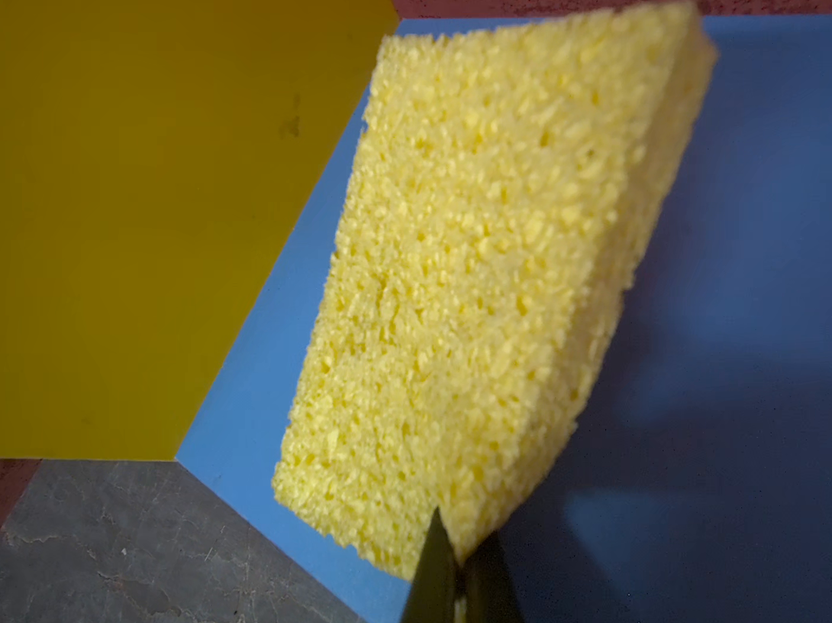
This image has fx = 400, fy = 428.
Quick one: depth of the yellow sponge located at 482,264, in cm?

approx. 8.1 centimetres

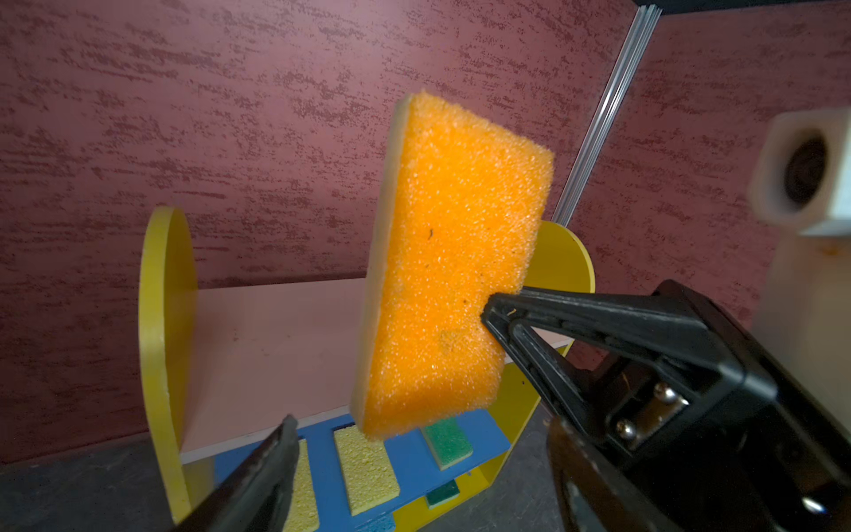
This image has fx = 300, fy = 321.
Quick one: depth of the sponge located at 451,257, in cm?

approx. 11.4 centimetres

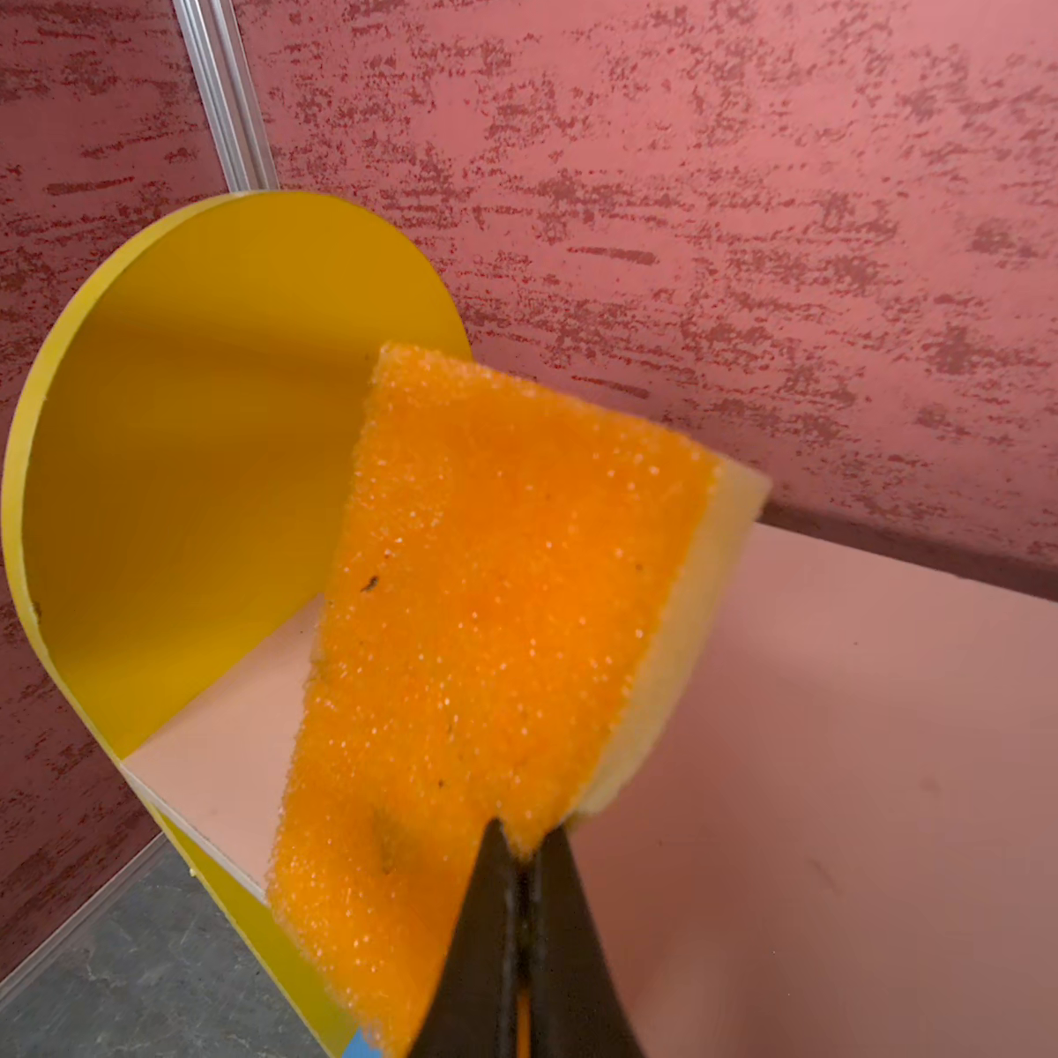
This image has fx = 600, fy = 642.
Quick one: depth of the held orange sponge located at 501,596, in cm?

approx. 9.2 centimetres

